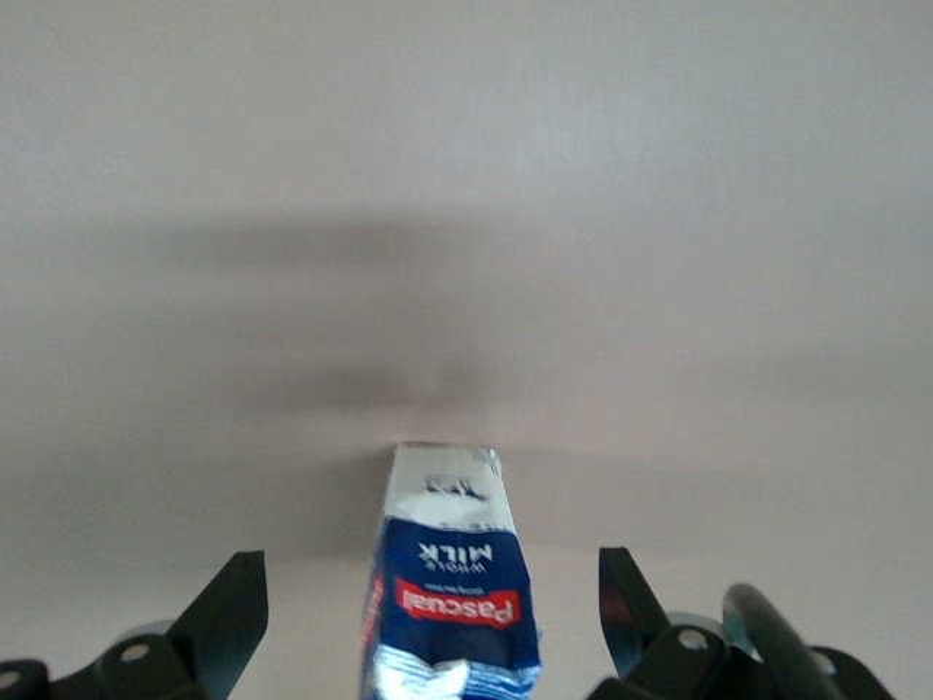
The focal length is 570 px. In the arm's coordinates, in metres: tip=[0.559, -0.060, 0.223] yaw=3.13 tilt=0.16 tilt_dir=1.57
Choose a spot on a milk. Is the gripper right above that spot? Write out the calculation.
Milk: at (445, 585)
Where the gripper would land: (449, 349)
Error right in the picture ≈ 0.000 m
Error up in the picture ≈ -0.069 m
Picture right, in the arm's axes = (cos(yaw), sin(yaw)) = (cos(3.13), sin(3.13)) = (-1.000, 0.012)
Picture up, in the arm's axes = (-sin(yaw), cos(yaw)) = (-0.012, -1.000)
Move = error right × picture right + error up × picture up = 0.000 × (-1.000, 0.012) + (-0.069) × (-0.012, -1.000) = (0.001, 0.069) m
New position = tip + move = (0.559, -0.060) + (0.001, 0.069) = (0.560, 0.009) m
Length of the move = √(0.001² + 0.069²) = 0.069 m
Lined up (within 0.02 m)? 0.069 ≥ 0.02, so no
